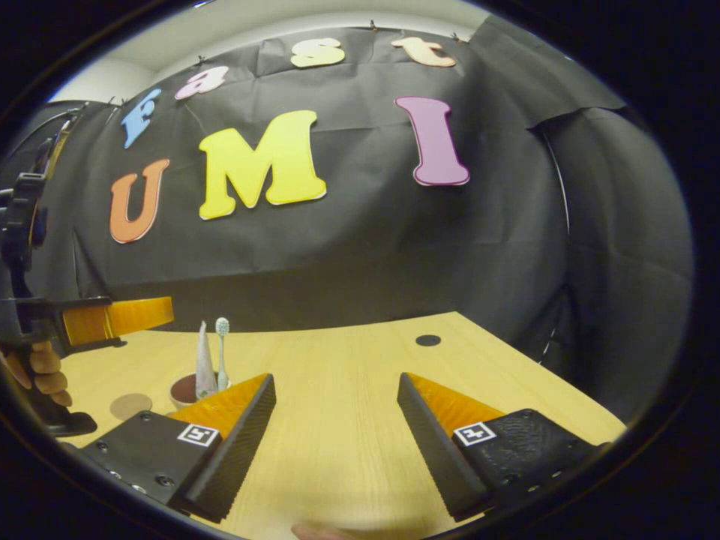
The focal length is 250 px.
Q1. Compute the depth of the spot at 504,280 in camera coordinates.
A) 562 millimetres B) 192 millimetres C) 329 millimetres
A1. A) 562 millimetres

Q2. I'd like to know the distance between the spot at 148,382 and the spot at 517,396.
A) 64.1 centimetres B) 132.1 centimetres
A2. A) 64.1 centimetres

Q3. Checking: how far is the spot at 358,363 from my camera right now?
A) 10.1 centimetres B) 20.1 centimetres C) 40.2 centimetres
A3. C) 40.2 centimetres

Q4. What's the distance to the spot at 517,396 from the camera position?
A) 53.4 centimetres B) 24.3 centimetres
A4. B) 24.3 centimetres

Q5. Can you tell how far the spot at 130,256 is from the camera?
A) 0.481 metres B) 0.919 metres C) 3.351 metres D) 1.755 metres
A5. A) 0.481 metres

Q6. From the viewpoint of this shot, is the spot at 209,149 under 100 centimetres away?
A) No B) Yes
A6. B) Yes

